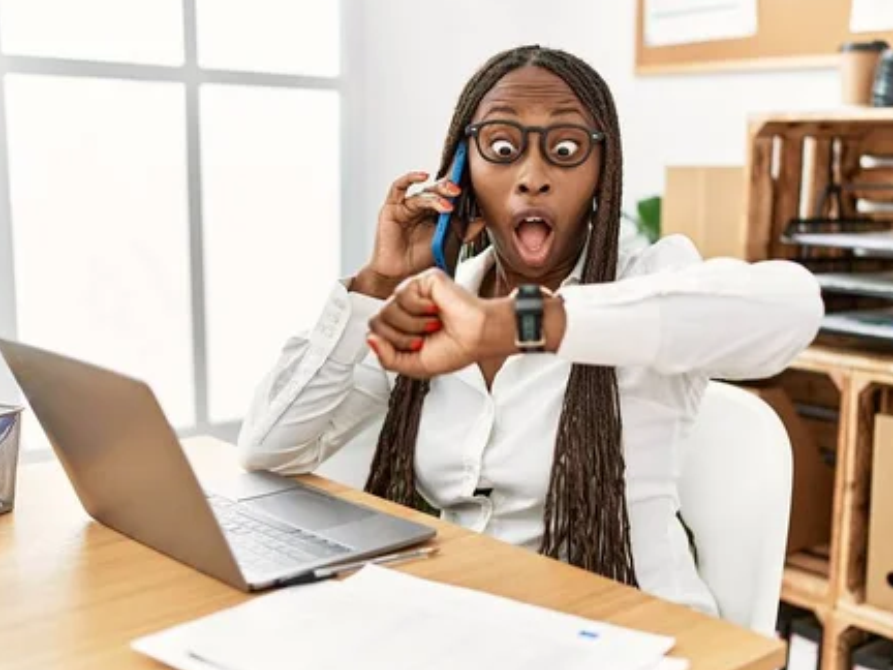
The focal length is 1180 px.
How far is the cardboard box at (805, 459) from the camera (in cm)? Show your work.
Edge pixels: (778, 386), (817, 547)
Physical size ≈ 29.3 cm
Size in the image = sqrt((817 - 778)^2 + (547 - 386)^2) = 166 px
Distance = focal length * physical size / size in the image = 1180 * 29.3 / 166 = 208.3 cm
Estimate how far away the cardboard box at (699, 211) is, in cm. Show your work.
Edge pixels: (703, 165), (704, 257)
Physical size ≈ 16.4 cm
Size in the image = sqrt((704 - 703)^2 + (257 - 165)^2) = 92 px
Distance = focal length * physical size / size in the image = 1180 * 16.4 / 92 = 210.3 cm
